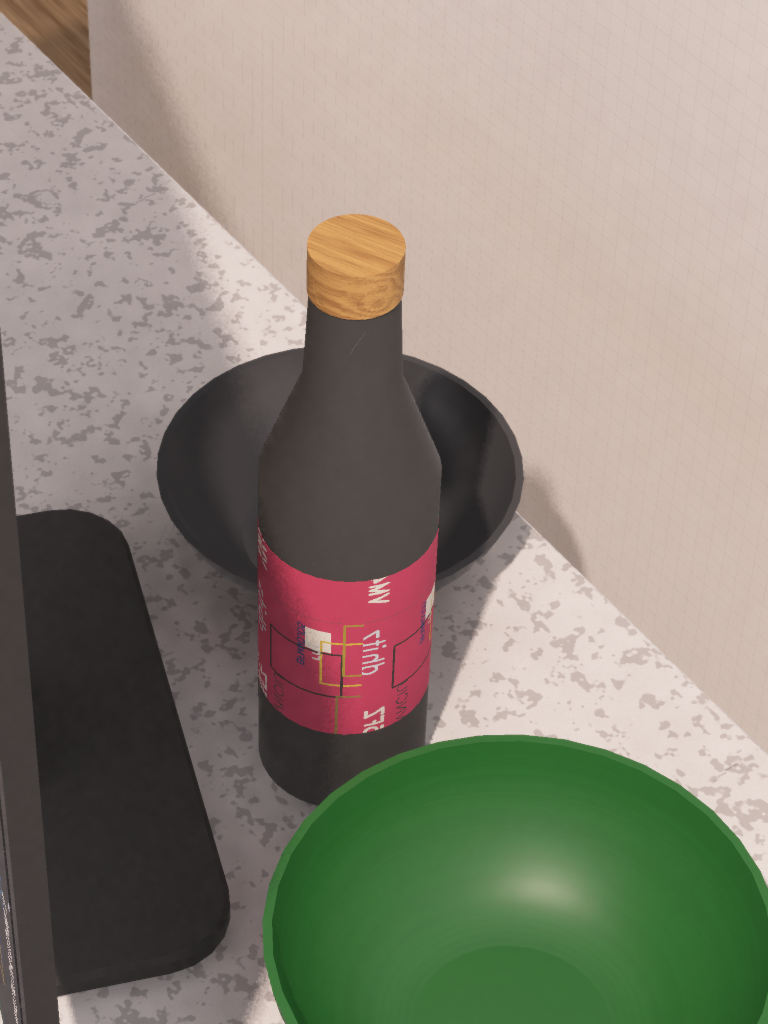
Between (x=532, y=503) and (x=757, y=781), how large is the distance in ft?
1.13

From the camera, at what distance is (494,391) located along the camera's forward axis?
4.359ft

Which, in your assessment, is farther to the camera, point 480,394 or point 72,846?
point 480,394

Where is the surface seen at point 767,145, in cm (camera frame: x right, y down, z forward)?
(14.5, -13.9, 107.6)

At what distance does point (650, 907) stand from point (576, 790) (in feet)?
0.15

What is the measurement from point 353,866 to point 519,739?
7.0 cm

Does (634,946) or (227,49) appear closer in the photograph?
(634,946)

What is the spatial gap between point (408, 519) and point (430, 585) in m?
0.04

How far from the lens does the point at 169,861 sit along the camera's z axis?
3.189 ft

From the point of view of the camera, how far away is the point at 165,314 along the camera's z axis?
1191 mm

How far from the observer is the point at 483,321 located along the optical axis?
1.31 metres

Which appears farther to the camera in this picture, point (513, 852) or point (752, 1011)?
point (513, 852)

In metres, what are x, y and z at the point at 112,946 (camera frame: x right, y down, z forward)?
(-0.090, 0.144, 0.946)

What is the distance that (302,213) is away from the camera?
1420 mm

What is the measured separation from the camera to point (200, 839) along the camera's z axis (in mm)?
979

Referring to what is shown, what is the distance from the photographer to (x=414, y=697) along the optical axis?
98.1cm

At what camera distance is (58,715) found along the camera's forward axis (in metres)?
1.02
